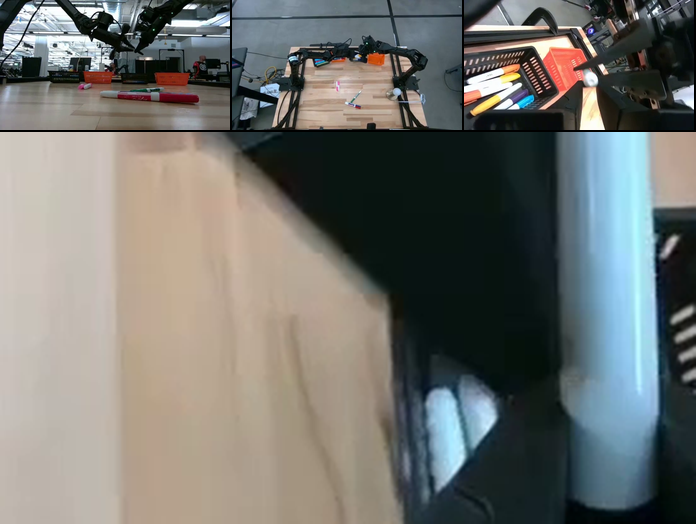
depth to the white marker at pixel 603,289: 0.088 m
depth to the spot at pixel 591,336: 0.088 m
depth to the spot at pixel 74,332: 0.278 m
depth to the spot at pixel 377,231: 0.085 m
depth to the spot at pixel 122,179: 0.293 m
